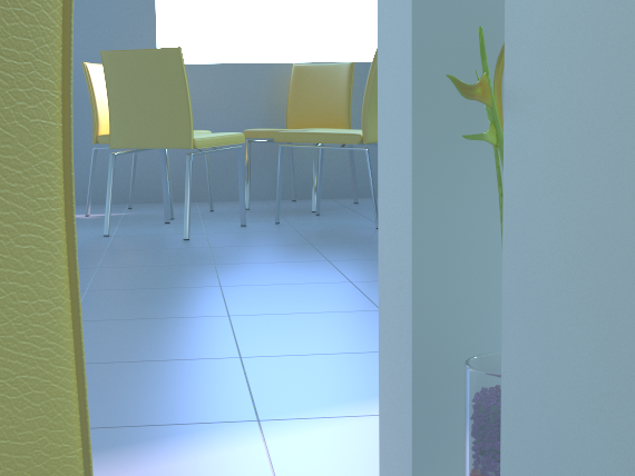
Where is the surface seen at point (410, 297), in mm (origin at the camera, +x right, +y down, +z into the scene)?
(74, 48, 798)

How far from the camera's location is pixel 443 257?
79 centimetres

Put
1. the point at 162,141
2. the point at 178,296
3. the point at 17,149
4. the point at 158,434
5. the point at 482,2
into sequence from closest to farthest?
1. the point at 17,149
2. the point at 482,2
3. the point at 158,434
4. the point at 178,296
5. the point at 162,141

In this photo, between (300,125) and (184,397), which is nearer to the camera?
(184,397)

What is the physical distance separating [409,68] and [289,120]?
4.20 m

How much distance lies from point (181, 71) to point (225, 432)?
2295 millimetres

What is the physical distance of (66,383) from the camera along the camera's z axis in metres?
0.33

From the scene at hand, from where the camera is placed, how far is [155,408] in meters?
1.55

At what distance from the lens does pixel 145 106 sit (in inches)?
142

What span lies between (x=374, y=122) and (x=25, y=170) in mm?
3611

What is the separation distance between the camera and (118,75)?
142 inches

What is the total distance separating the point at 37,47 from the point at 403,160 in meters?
0.53

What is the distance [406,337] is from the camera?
82cm

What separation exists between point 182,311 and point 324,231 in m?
1.55

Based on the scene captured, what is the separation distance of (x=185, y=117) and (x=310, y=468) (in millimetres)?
2447

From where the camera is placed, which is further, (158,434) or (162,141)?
(162,141)

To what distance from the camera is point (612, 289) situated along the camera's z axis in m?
0.43

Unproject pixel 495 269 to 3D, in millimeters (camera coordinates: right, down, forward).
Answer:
(142, 25, 801)

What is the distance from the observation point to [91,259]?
3.13 metres

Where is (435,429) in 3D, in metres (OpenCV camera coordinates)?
(0.09, 0.16, 0.81)

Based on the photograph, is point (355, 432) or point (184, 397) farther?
point (184, 397)

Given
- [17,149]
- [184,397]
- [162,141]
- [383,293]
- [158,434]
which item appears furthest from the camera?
[162,141]

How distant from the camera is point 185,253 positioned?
326 cm
